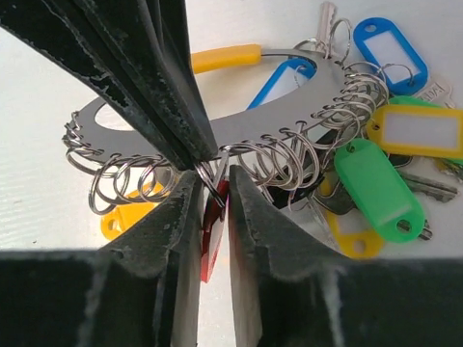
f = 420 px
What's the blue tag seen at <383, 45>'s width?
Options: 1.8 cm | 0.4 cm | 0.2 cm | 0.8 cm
1.8 cm
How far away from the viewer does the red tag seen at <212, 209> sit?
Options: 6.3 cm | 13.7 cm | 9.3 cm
13.7 cm
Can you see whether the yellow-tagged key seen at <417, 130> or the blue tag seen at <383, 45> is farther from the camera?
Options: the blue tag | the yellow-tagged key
the blue tag
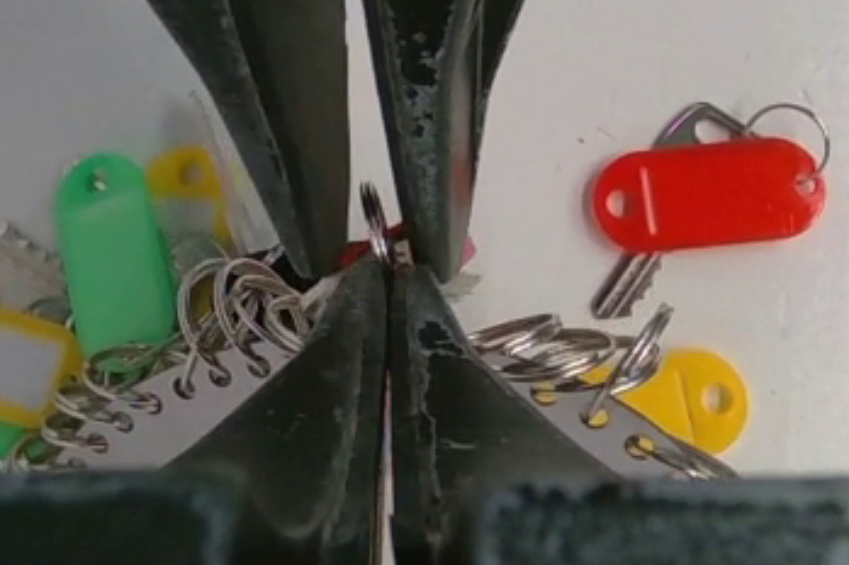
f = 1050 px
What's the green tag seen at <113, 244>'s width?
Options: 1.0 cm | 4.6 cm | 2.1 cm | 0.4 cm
2.1 cm
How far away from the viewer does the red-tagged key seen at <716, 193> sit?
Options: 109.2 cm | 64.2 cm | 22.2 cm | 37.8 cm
22.2 cm
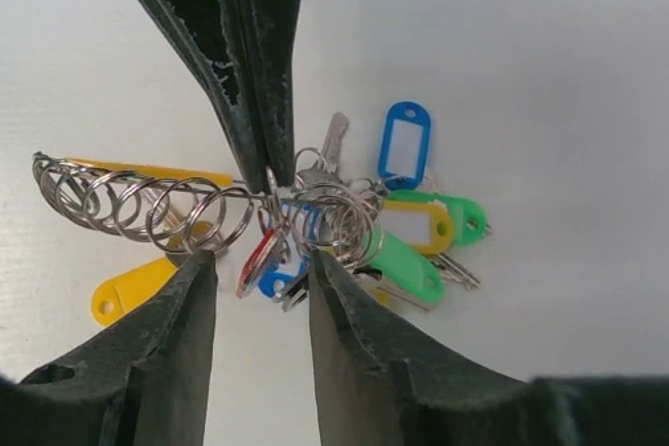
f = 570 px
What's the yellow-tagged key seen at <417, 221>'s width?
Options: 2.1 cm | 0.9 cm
2.1 cm
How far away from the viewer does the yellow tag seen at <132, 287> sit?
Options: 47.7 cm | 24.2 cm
24.2 cm
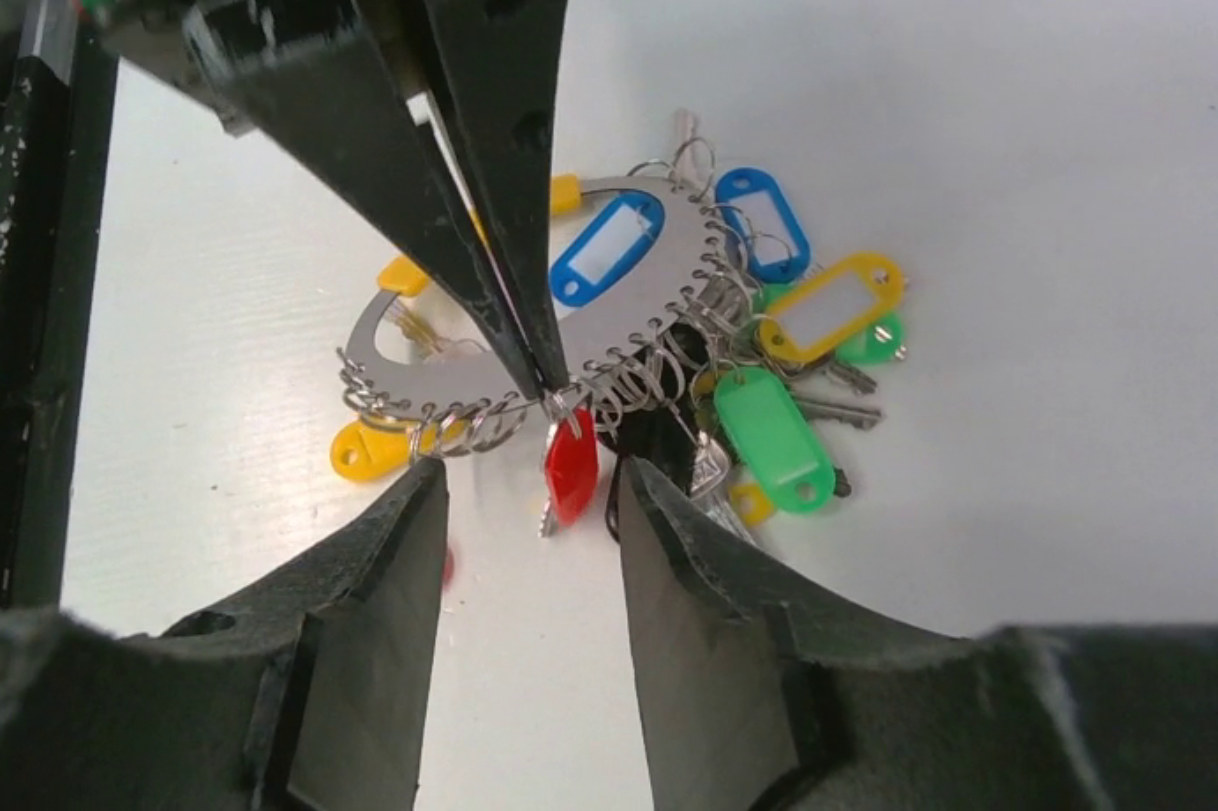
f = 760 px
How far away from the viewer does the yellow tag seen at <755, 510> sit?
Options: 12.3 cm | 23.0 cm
23.0 cm
